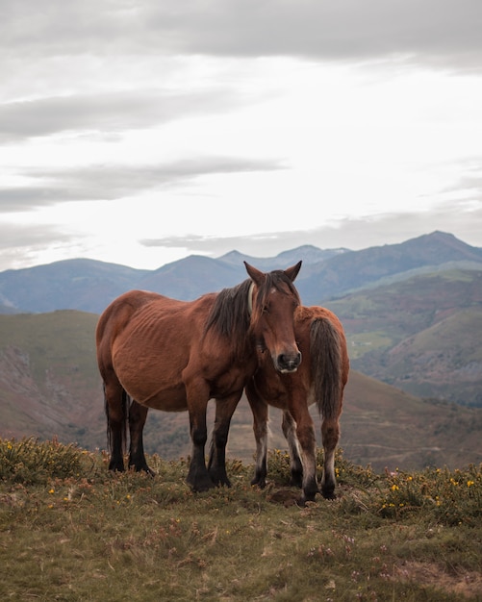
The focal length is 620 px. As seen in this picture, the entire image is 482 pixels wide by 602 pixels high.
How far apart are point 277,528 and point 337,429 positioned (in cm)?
165

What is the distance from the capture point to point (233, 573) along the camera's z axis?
6.15 metres

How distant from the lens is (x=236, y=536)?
7.09 m

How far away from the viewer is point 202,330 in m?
9.09

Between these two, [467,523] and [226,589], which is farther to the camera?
[467,523]

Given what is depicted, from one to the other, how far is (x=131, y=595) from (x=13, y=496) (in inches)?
129

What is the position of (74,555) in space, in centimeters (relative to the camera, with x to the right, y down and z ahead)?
(-176, 269, 653)

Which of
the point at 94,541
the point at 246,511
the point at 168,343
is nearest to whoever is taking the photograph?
the point at 94,541

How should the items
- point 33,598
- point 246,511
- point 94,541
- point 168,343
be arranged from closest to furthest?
point 33,598, point 94,541, point 246,511, point 168,343

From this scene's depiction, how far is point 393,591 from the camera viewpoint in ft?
18.0

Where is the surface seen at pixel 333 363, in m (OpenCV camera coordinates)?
(1.24, 0.85, 8.28)

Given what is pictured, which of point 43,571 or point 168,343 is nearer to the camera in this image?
point 43,571

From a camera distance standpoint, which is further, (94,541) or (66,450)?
(66,450)

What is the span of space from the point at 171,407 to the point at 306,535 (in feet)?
11.4

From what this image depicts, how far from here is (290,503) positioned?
8562mm

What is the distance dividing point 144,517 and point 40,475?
2454 millimetres

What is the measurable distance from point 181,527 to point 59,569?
5.28 ft

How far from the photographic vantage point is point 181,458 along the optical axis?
466 inches

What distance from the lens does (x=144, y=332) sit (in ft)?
33.3

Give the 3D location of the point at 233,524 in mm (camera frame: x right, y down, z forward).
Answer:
(-93, 2716, 7492)

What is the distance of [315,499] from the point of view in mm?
8531

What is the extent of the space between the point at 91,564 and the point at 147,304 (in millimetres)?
5458

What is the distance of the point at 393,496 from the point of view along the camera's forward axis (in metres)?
7.73
